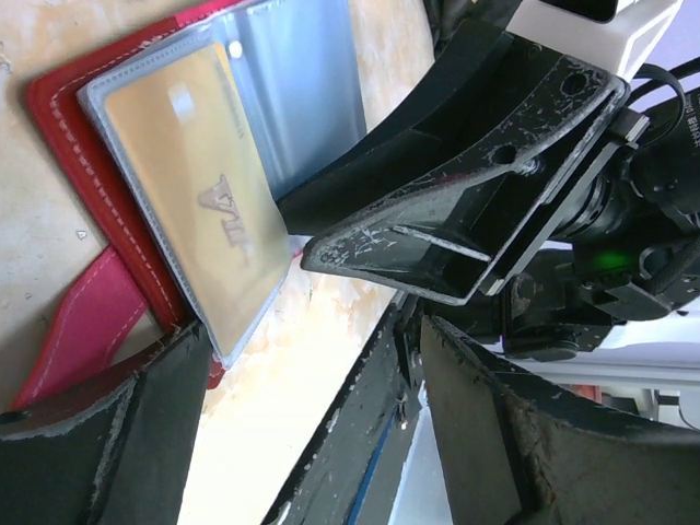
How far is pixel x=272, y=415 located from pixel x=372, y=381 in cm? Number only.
12.9
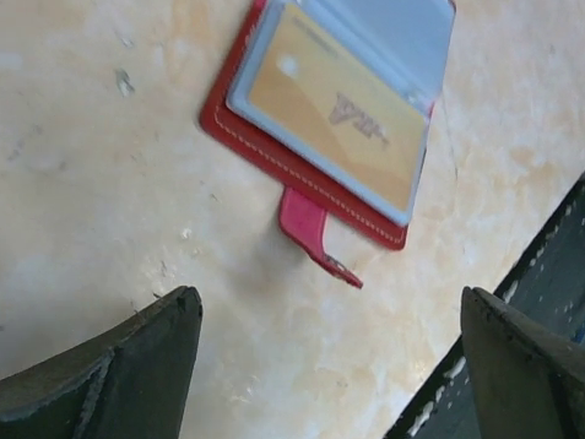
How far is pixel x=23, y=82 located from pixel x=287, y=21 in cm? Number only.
10.1
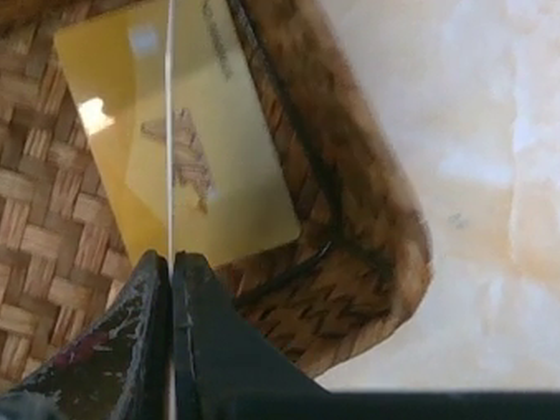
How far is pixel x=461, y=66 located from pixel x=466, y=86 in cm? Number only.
0.7
